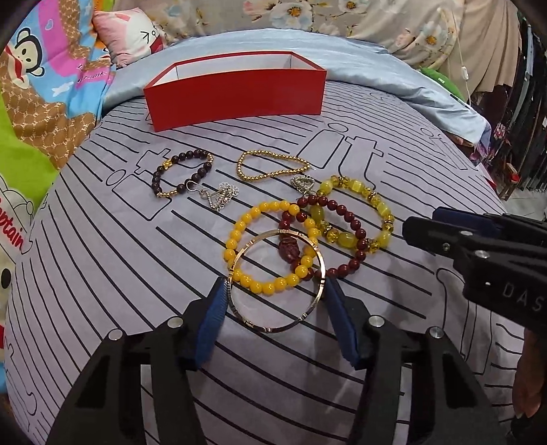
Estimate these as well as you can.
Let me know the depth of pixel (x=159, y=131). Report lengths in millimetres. 236
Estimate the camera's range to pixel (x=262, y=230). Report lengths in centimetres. 15.1
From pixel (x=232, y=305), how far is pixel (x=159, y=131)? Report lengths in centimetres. 24.0
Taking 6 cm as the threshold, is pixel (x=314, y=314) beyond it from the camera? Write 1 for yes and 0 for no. 1
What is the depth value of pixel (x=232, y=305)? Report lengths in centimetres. 11.7
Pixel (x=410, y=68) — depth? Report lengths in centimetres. 72.1
